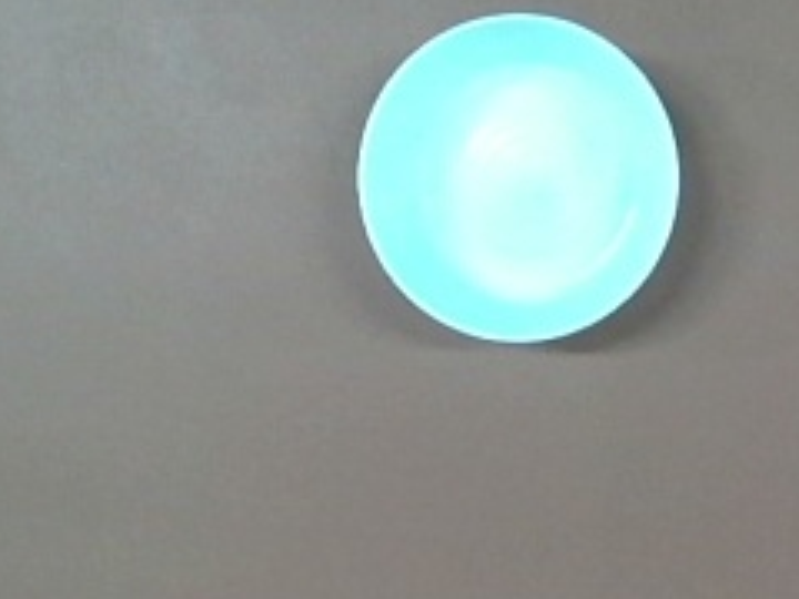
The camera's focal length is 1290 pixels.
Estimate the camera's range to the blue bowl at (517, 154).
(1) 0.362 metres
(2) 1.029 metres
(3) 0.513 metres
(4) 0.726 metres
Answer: 3
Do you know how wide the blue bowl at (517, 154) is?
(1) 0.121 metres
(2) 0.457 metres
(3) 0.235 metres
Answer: 1
